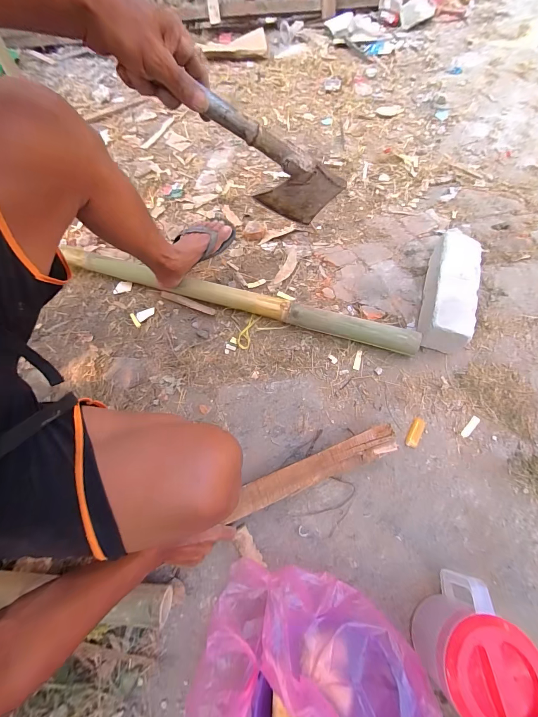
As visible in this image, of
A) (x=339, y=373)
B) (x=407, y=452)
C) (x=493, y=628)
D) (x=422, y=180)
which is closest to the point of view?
(x=493, y=628)

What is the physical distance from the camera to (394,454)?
2.231 ft

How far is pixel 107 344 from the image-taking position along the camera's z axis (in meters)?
0.86

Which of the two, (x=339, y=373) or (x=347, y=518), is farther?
(x=339, y=373)

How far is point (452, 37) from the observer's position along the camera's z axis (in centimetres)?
166.9

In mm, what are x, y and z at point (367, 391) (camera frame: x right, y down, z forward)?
(242, 82, 748)

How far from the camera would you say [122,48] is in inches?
11.48

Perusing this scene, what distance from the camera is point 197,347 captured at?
0.82m

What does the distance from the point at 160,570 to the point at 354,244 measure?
1.00 meters

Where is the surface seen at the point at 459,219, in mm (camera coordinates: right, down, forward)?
(635, -463, 1014)

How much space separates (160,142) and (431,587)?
171.8cm

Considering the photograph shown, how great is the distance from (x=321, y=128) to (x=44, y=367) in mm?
1456

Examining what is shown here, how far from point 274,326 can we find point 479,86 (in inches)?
64.53

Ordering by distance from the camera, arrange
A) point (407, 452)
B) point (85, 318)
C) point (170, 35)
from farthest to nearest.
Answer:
point (85, 318)
point (407, 452)
point (170, 35)

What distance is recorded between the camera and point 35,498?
355mm

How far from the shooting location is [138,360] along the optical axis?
0.81 meters

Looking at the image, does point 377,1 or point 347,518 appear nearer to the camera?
point 347,518

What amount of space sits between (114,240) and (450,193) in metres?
1.13

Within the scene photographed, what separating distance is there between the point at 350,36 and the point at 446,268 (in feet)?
5.88

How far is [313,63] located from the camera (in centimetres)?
158.4

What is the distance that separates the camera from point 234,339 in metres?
0.83

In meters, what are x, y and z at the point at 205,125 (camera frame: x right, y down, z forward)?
(-0.282, -1.036, 1.352)

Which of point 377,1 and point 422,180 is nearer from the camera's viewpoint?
point 422,180
